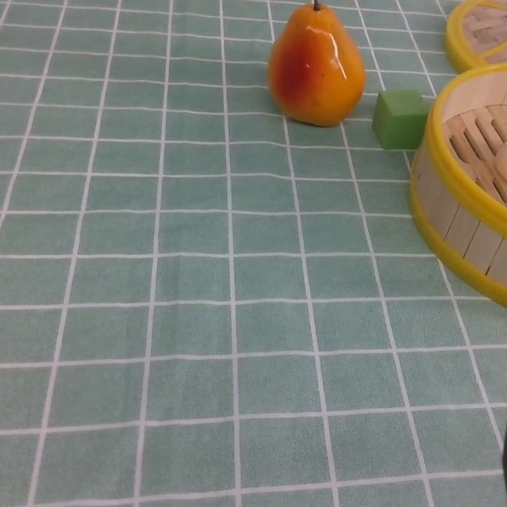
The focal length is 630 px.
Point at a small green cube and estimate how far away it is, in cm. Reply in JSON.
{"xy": [401, 108], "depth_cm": 50.3}
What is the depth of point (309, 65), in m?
0.479
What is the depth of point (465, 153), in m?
0.481
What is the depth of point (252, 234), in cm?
43.2
